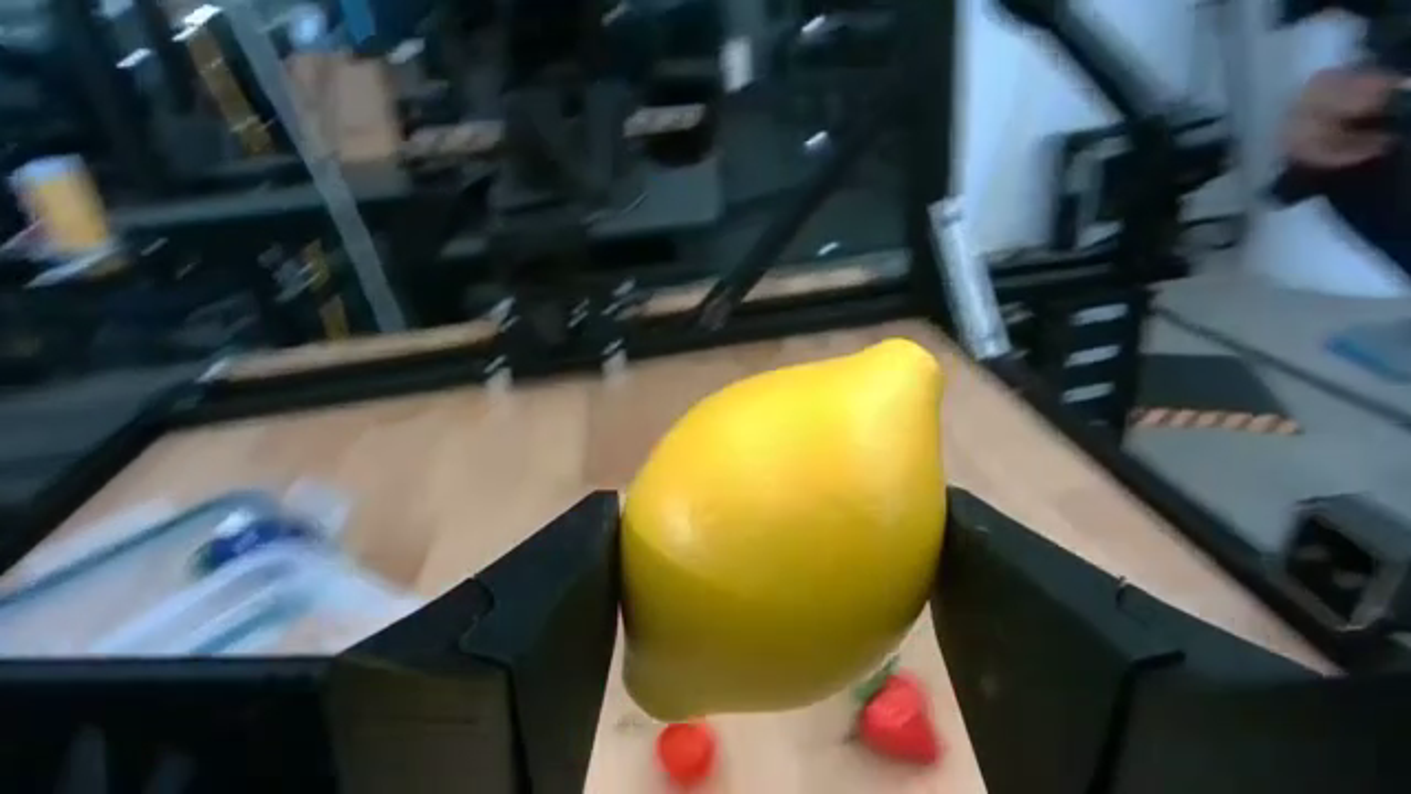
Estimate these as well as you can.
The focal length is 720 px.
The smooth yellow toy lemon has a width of 41mm.
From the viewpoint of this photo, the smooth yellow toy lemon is 83mm away.
